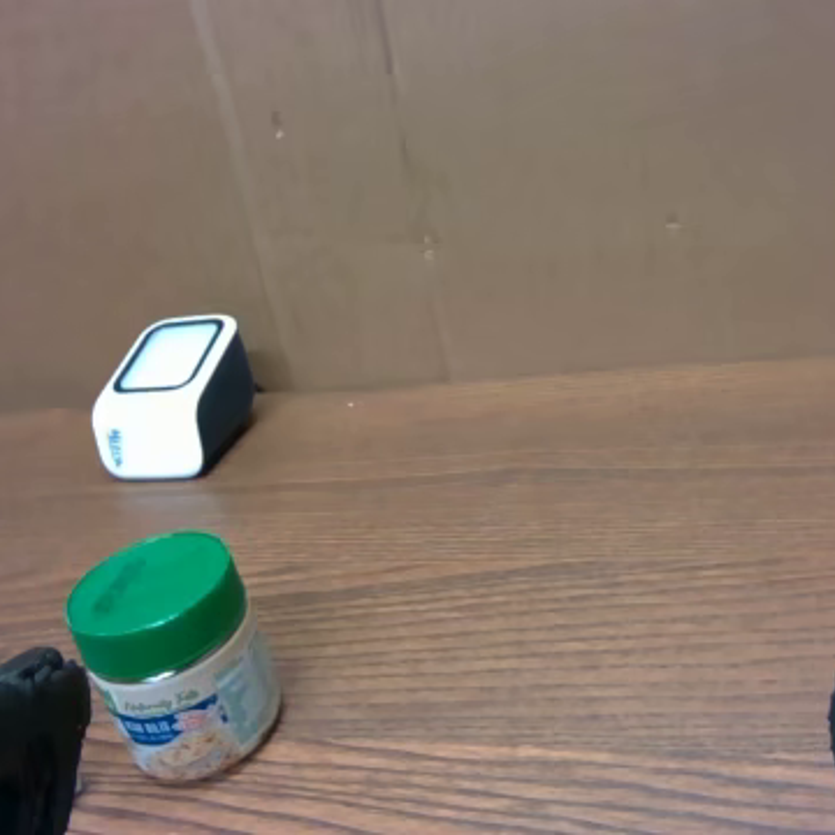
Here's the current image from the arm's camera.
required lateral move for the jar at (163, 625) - Left
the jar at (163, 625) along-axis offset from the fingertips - 6 in
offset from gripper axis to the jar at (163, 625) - 5 in left, 5 in down
